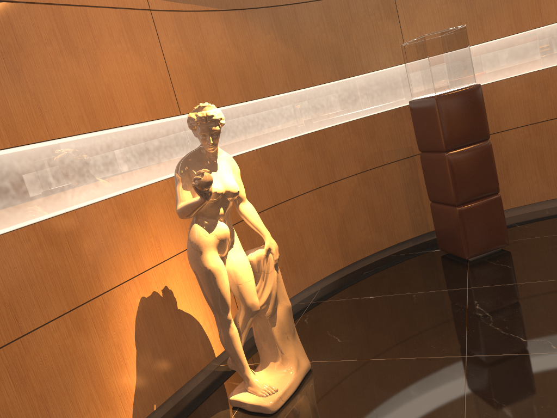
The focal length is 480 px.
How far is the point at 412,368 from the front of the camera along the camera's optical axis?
293cm

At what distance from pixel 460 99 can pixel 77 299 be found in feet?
10.9

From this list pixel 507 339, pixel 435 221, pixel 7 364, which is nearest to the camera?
pixel 7 364

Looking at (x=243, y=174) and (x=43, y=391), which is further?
(x=243, y=174)

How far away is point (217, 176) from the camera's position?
9.09ft

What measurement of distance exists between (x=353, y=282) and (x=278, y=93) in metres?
1.87

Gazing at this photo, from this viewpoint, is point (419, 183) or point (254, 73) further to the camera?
point (419, 183)

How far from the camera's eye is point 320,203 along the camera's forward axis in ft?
14.9

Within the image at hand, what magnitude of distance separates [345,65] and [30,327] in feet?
11.5

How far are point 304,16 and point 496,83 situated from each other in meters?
2.11

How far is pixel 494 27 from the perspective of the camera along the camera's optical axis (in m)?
4.82

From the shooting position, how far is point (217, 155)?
283cm

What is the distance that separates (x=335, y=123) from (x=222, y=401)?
271cm

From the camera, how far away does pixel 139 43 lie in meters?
3.26

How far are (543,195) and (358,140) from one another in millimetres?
2118

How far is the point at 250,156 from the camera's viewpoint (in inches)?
159

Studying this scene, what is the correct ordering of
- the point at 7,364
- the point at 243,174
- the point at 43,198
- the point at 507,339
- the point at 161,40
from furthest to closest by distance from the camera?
1. the point at 243,174
2. the point at 161,40
3. the point at 507,339
4. the point at 43,198
5. the point at 7,364

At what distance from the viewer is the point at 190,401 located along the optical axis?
3.22 metres

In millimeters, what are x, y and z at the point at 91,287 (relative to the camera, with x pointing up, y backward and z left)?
(-447, -2762, 1070)

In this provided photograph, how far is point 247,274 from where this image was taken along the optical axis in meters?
2.90

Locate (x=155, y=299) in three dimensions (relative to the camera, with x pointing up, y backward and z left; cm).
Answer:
(-58, -313, 80)

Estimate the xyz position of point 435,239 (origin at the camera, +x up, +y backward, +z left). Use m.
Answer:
(-0.32, -5.16, -1.68)

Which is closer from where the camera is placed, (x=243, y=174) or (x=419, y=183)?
(x=243, y=174)
